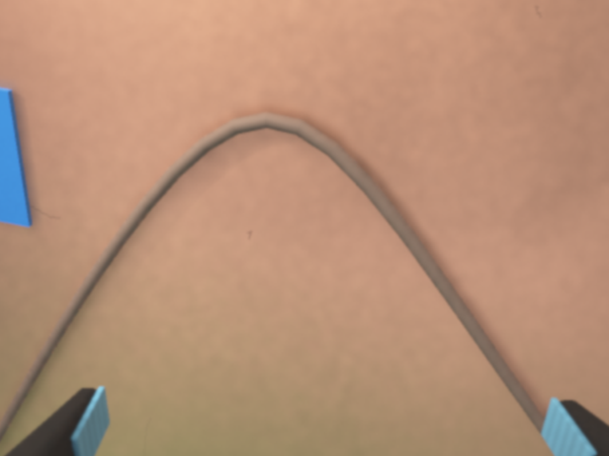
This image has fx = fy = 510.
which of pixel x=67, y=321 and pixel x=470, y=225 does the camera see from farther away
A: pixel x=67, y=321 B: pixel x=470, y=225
A
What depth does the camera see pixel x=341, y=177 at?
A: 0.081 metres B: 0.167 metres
B
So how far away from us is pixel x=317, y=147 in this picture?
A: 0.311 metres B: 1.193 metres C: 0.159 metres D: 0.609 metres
C
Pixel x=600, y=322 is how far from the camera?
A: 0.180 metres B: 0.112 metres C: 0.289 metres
A
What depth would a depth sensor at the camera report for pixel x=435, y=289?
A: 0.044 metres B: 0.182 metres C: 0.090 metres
B
